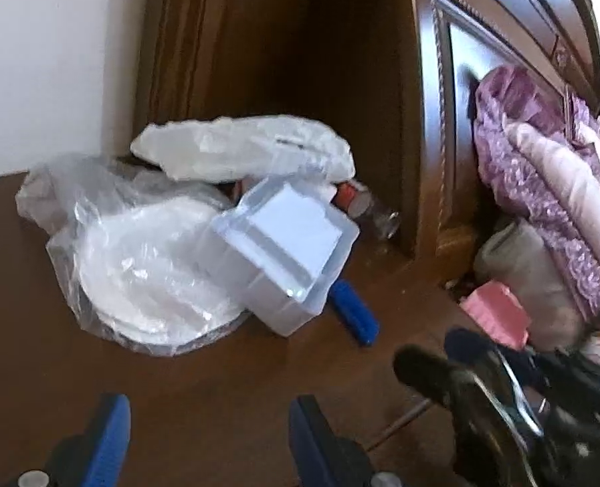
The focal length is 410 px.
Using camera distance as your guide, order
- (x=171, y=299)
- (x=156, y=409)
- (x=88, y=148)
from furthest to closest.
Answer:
(x=88, y=148) → (x=171, y=299) → (x=156, y=409)

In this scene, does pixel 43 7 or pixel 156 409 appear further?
pixel 43 7

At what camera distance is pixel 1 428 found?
133 mm

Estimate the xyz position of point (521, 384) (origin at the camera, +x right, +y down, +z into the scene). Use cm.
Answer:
(11.4, 6.3, 17.4)

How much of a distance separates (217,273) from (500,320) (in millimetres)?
323

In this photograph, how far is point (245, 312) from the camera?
0.245 meters

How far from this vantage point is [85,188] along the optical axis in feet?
0.745

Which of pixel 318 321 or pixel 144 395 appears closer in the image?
pixel 144 395

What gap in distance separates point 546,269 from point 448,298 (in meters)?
0.165

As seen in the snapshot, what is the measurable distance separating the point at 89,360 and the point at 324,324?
0.144 meters

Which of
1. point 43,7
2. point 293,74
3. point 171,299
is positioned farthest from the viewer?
point 293,74

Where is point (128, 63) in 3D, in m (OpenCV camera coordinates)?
(-0.147, -0.171, 0.329)

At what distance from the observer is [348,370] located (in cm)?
23.4

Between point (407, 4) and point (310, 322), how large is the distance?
28.7 cm

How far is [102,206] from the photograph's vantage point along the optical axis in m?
0.226

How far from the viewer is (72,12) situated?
10.55 inches

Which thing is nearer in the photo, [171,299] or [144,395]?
[144,395]

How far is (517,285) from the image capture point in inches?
16.29

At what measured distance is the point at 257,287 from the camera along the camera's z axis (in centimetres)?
22.6

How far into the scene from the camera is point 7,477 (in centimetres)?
11.7

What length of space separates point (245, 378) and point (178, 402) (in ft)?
0.129

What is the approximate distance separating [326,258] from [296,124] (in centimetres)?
11.3

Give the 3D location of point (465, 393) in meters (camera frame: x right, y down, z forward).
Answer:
(0.057, 0.046, 0.122)
